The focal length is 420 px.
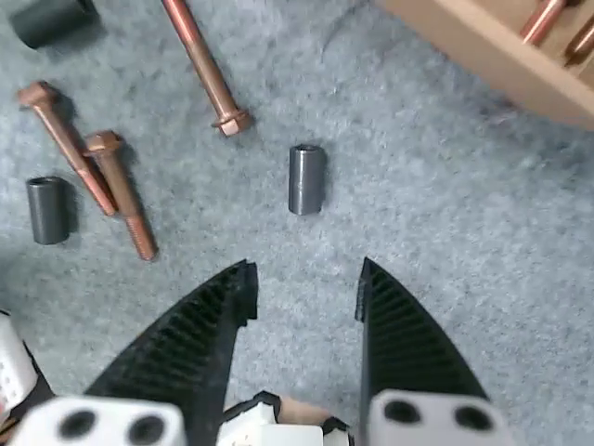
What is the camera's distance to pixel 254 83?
8.29 inches

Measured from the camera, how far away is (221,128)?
0.210 m

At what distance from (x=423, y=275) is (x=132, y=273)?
6.77 inches

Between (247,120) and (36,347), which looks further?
(36,347)

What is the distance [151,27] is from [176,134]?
52mm

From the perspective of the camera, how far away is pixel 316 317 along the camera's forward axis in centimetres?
25.8

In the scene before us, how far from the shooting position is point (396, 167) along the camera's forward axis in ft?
0.730

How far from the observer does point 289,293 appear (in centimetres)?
25.3

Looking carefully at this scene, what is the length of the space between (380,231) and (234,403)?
15.4 cm

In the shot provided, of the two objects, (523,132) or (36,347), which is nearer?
(523,132)

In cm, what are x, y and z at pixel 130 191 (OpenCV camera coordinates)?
(-8.7, -1.4, 22.9)

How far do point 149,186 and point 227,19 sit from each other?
0.096m

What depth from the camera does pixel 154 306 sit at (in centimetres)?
26.0

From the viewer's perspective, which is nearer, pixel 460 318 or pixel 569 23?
pixel 569 23

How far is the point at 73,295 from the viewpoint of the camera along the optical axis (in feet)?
0.850

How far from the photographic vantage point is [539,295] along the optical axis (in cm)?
25.0

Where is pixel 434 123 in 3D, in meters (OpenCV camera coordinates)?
(0.073, -0.048, 0.214)
